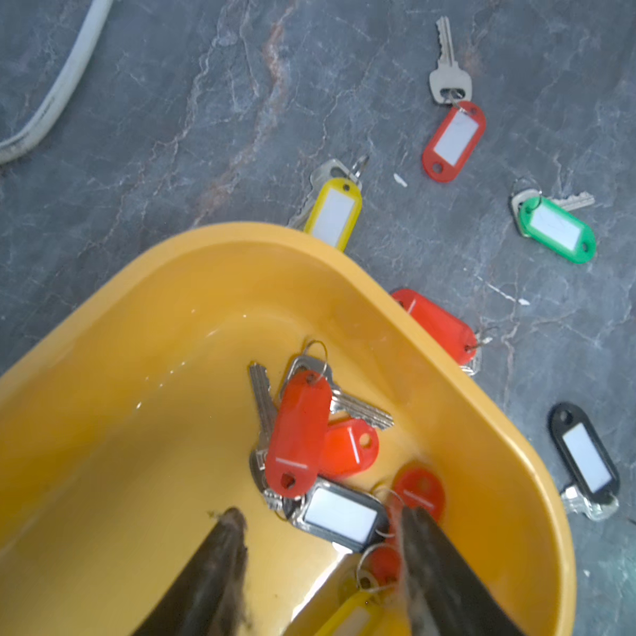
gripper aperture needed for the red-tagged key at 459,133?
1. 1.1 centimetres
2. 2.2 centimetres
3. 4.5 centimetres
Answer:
2
